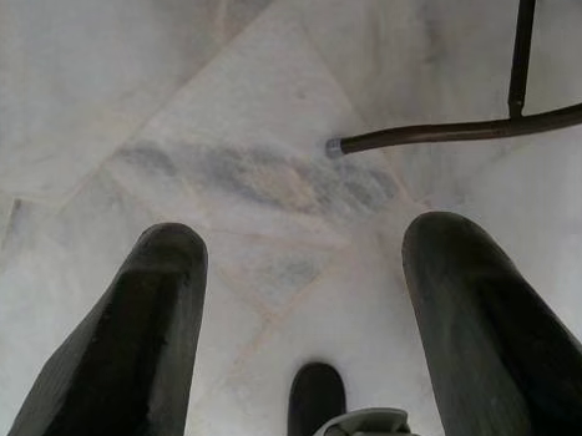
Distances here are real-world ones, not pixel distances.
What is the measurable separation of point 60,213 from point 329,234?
1.162 ft

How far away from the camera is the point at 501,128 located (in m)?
0.543

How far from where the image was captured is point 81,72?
69.4 centimetres

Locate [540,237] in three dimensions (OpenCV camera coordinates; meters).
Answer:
(0.333, 0.026, 0.684)

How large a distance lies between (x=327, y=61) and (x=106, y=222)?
14.80 inches

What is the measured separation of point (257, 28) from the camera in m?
0.719

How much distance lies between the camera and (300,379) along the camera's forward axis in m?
0.626

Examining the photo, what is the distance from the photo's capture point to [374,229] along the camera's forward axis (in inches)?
26.37

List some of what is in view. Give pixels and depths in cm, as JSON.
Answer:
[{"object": "thin metal table leg", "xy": [499, 130], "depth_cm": 54.4}]

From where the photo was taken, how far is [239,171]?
0.676 metres

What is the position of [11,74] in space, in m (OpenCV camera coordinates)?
(-0.392, -0.202, 0.692)

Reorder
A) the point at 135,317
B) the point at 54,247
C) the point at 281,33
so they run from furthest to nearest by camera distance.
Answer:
the point at 281,33 → the point at 54,247 → the point at 135,317

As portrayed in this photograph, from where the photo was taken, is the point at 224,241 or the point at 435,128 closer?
the point at 435,128

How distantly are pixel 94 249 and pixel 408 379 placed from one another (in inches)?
16.99

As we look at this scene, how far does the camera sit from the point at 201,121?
2.254 feet

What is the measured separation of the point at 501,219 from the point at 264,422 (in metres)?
0.406

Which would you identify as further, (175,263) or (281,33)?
(281,33)

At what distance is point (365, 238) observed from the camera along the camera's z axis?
2.187 ft
